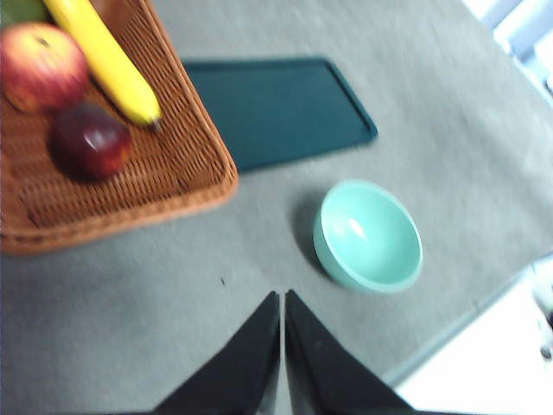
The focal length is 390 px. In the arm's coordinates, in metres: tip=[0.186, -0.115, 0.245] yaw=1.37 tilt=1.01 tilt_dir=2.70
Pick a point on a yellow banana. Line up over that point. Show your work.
Yellow banana: at (104, 59)
Where the gripper would land: (175, 409)
Gap right in the picture ≈ -0.117 m
Gap up in the picture ≈ 0.277 m
Picture right, in the arm's axes = (cos(yaw), sin(yaw)) = (cos(1.37), sin(1.37)) = (0.199, 0.980)
Picture up, in the arm's axes = (-sin(yaw), cos(yaw)) = (-0.980, 0.199)
Move = gap right · picture right + gap up · picture up = -0.117 · (0.199, 0.980) + 0.277 · (-0.980, 0.199) = (-0.295, -0.060) m
Target = tip + move = (0.186, -0.115) + (-0.295, -0.060) = (-0.109, -0.175) m
Distance to move = √((-0.295)² + (-0.060)²) = 0.301 m
Lined up before the move (within 0.02 m)? 0.301 ≥ 0.02, so no
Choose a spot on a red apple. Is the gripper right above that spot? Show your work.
Red apple: at (41, 67)
Where the gripper would land: (175, 409)
Gap right in the picture ≈ -0.151 m
Gap up in the picture ≈ 0.222 m
Picture right, in the arm's axes = (cos(yaw), sin(yaw)) = (cos(1.37), sin(1.37)) = (0.199, 0.980)
Picture up, in the arm's axes = (-sin(yaw), cos(yaw)) = (-0.980, 0.199)
Move = gap right · picture right + gap up · picture up = -0.151 · (0.199, 0.980) + 0.222 · (-0.980, 0.199) = (-0.248, -0.104) m
Target = tip + move = (0.186, -0.115) + (-0.248, -0.104) = (-0.062, -0.219) m
Distance to move = √((-0.248)² + (-0.104)²) = 0.269 m
Lined up (within 0.02 m)? 0.269 ≥ 0.02, so no
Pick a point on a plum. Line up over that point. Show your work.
Plum: at (90, 139)
Where the gripper would land: (175, 409)
Gap right in the picture ≈ -0.102 m
Gap up in the picture ≈ 0.172 m
Picture right, in the arm's axes = (cos(yaw), sin(yaw)) = (cos(1.37), sin(1.37)) = (0.199, 0.980)
Picture up, in the arm's axes = (-sin(yaw), cos(yaw)) = (-0.980, 0.199)
Move = gap right · picture right + gap up · picture up = -0.102 · (0.199, 0.980) + 0.172 · (-0.980, 0.199) = (-0.189, -0.066) m
Target = tip + move = (0.186, -0.115) + (-0.189, -0.066) = (-0.003, -0.181) m
Distance to move = √((-0.189)² + (-0.066)²) = 0.200 m
Lined up before the move (within 0.02 m)? 0.200 ≥ 0.02, so no
